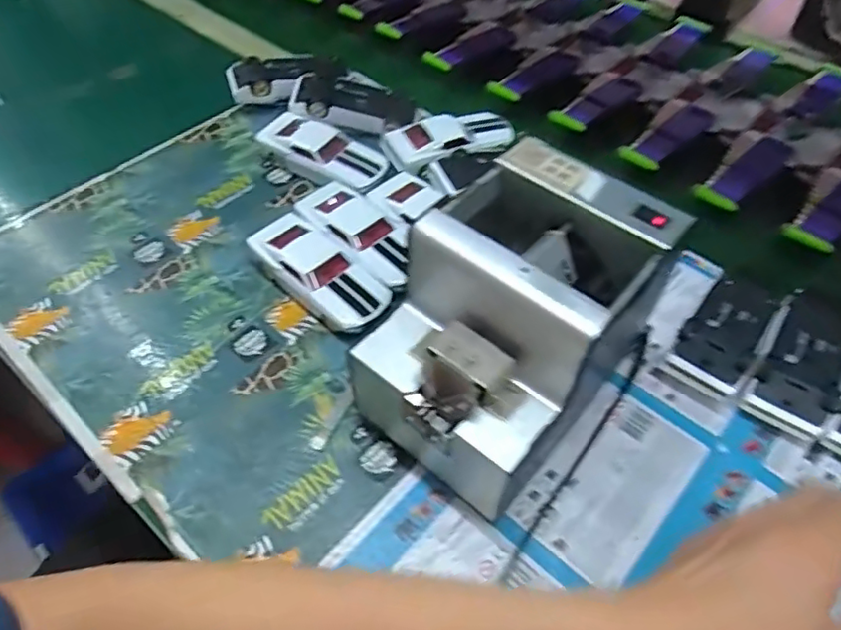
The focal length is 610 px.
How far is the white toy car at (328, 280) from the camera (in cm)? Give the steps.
Opposite edges: (261, 228), (371, 323)
Physical span: about 11.9 cm
Apparent span = sqrt((371 - 261)^2 + (323 - 228)^2) = 145 px
Distance from the camera = focal length * physical span / apparent span = 610 * 11.9 / 145 = 50.1 cm
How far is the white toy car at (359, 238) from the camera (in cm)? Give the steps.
Opposite edges: (302, 198), (405, 284)
Physical span: about 11.6 cm
Apparent span = sqrt((405 - 302)^2 + (284 - 198)^2) = 134 px
Distance from the camera = focal length * physical span / apparent span = 610 * 11.6 / 134 = 52.8 cm
